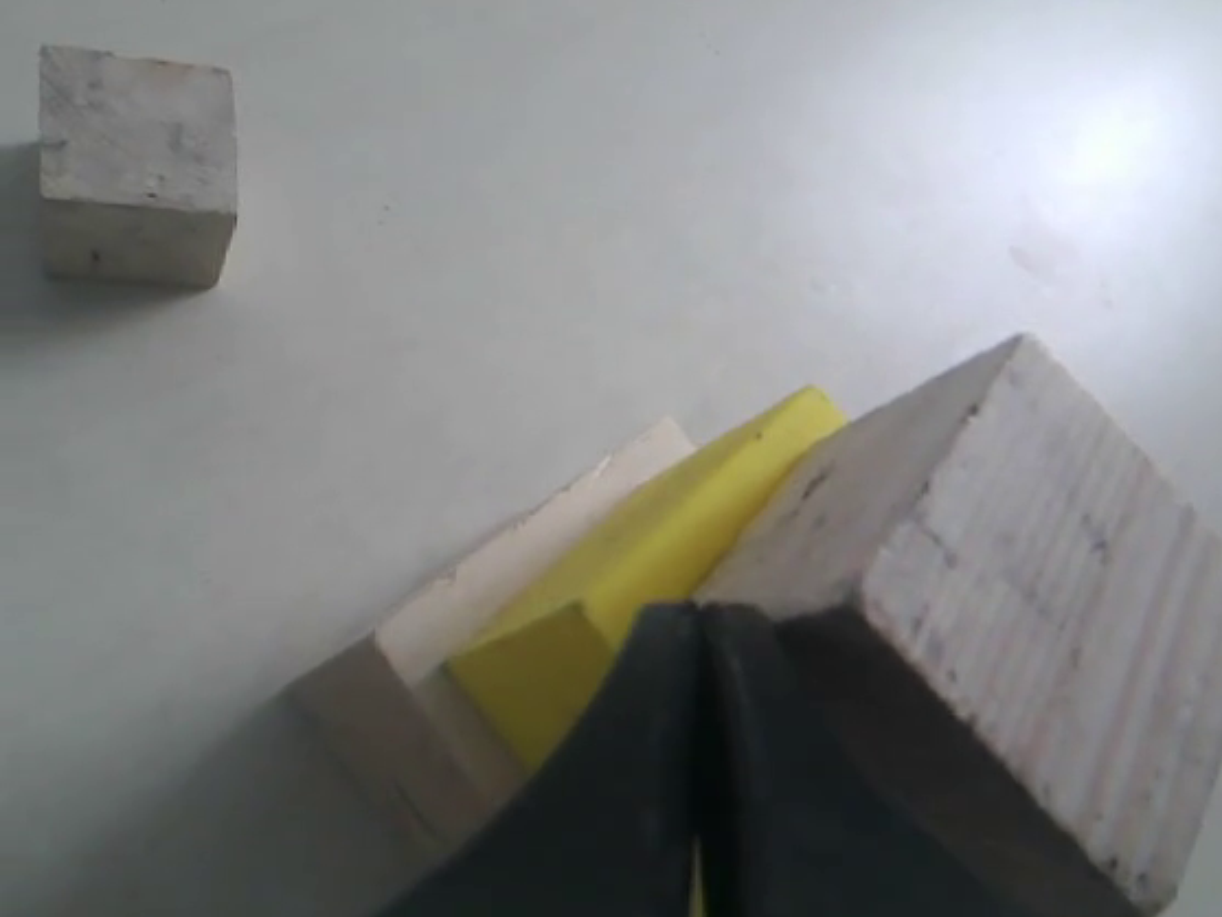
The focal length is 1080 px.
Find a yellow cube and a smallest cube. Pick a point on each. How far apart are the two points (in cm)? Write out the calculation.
Yellow cube: pixel (639, 580), depth ≈ 15.4 cm
Smallest cube: pixel (139, 163), depth ≈ 24.1 cm
Difference in the image plane ≈ 13.9 cm
Depth difference = 24.1 − 15.4 = 8.7 cm
Total distance = √(difference in the image plane² + depth difference²) = √(13.9² + 8.7²) = 16.4 cm
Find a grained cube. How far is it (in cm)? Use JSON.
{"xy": [1010, 602], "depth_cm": 12.2}
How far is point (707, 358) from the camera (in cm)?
35.0
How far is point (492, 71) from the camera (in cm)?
34.7
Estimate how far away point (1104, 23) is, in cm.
54.1
